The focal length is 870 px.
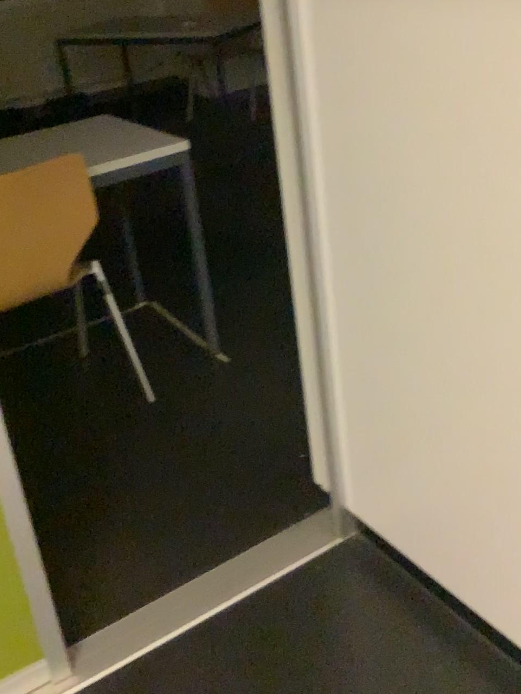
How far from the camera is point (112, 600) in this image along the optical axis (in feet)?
6.38

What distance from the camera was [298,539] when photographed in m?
2.06

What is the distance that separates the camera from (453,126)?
1274mm

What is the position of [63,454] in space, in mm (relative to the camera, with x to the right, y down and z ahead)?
(-553, 300, 2476)

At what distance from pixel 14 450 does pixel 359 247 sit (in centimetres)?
135

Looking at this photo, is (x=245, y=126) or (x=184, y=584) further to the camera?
(x=245, y=126)

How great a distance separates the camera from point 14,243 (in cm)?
225

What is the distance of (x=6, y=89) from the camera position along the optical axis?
4.10m

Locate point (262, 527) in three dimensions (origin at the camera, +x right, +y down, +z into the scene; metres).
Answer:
(0.00, 0.43, 2.12)

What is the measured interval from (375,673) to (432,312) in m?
0.71

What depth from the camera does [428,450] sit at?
166 centimetres

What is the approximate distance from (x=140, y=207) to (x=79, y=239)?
4.29ft

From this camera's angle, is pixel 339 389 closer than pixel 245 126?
Yes

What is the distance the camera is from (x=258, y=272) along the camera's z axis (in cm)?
340

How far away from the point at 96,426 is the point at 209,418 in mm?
334

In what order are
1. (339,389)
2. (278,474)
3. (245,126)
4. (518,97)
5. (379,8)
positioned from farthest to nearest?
1. (245,126)
2. (278,474)
3. (339,389)
4. (379,8)
5. (518,97)

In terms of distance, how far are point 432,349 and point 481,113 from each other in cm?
47

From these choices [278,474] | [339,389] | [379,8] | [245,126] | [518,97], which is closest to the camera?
[518,97]

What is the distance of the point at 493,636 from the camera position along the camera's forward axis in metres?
1.72

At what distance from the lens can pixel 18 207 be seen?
88.7 inches

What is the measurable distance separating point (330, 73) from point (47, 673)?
1.26m

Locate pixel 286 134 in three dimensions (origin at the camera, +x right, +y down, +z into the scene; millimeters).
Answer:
(50, -410, 1646)

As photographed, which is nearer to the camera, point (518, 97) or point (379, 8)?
point (518, 97)
